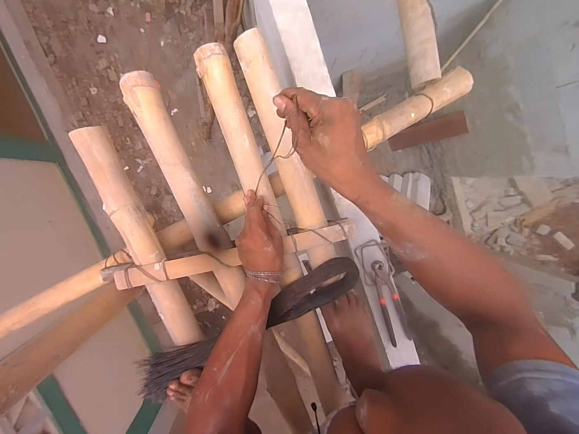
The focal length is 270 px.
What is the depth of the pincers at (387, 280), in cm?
65.2
